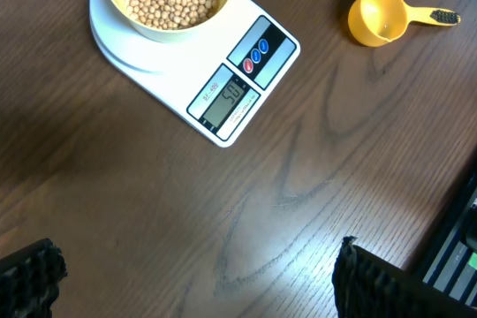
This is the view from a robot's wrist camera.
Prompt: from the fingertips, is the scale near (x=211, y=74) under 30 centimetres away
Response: yes

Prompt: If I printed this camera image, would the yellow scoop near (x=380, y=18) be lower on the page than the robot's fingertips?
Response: no

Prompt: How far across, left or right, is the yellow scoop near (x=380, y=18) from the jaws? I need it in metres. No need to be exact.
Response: right: 0.21 metres

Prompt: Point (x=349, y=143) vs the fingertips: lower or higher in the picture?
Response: higher

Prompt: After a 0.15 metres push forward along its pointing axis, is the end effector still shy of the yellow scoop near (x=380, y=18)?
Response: yes

